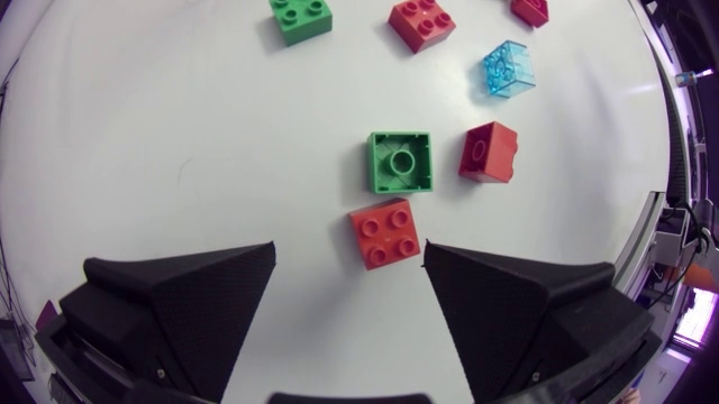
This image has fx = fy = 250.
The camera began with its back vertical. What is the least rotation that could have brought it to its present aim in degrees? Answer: 82 degrees.
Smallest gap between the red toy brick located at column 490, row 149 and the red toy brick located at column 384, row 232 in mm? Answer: 41 millimeters.
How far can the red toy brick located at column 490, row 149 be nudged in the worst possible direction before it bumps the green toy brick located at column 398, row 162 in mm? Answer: 25 millimeters.
